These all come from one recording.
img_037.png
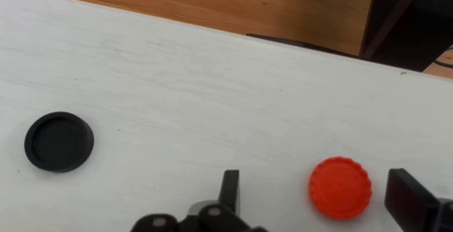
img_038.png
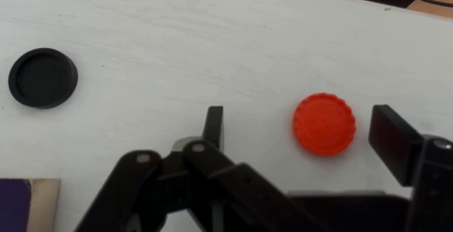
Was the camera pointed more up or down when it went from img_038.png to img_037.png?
up
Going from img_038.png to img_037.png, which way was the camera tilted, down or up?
up
